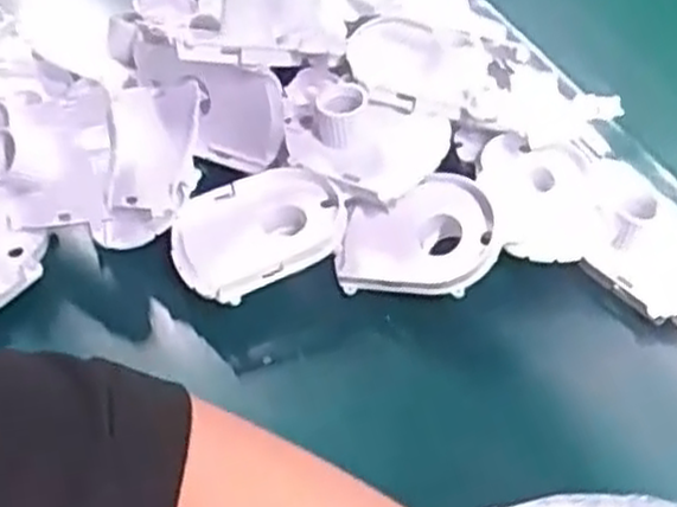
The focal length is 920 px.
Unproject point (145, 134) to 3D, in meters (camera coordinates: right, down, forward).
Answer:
(-0.096, -0.060, 0.467)

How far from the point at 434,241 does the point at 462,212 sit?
0.070 feet

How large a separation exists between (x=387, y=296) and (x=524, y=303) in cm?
7.0

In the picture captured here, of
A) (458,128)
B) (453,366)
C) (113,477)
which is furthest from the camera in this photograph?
(458,128)

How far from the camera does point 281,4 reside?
0.521m

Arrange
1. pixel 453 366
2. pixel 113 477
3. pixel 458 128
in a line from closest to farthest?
1. pixel 113 477
2. pixel 453 366
3. pixel 458 128

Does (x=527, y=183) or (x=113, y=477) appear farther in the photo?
(x=527, y=183)

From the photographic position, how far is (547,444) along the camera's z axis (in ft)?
1.490

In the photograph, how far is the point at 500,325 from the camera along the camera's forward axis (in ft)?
1.491

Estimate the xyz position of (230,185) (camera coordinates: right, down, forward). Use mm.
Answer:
(-55, -35, 480)

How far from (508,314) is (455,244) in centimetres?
4.4

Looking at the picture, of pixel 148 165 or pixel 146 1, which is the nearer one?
pixel 148 165

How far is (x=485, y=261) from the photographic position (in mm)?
441

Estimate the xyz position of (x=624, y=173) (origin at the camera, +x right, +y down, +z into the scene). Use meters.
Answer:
(0.154, -0.043, 0.484)

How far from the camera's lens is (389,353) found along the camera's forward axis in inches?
17.88

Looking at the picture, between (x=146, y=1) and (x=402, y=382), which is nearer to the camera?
(x=402, y=382)

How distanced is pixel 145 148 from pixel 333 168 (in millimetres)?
95

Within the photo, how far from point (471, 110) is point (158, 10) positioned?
193 millimetres

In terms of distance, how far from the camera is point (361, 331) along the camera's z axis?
458 millimetres

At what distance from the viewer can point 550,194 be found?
478 millimetres

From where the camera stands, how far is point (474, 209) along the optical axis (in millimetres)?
455

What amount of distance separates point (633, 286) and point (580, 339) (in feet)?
0.128

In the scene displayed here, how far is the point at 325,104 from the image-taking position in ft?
1.555
